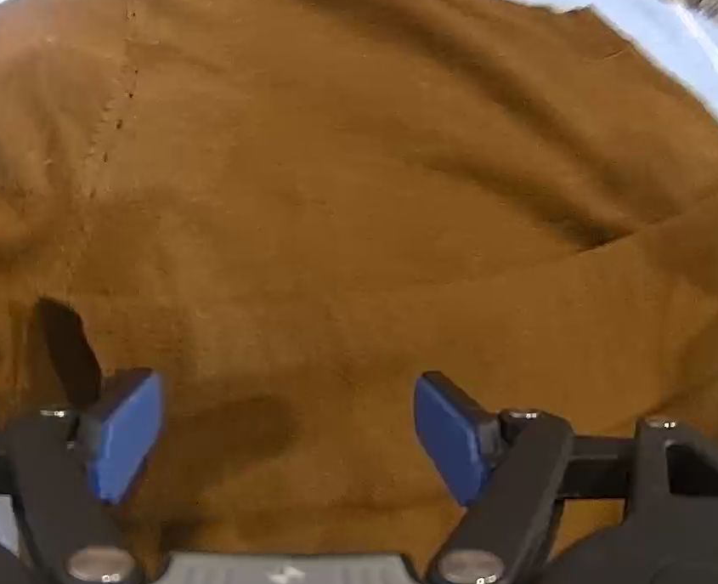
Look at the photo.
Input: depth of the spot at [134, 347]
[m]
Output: 0.168 meters
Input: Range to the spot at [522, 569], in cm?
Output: 6.7 centimeters
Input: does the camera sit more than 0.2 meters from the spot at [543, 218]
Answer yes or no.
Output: Yes
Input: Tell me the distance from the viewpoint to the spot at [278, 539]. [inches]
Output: 6.8 inches
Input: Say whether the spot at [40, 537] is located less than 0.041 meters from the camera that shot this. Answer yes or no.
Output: No
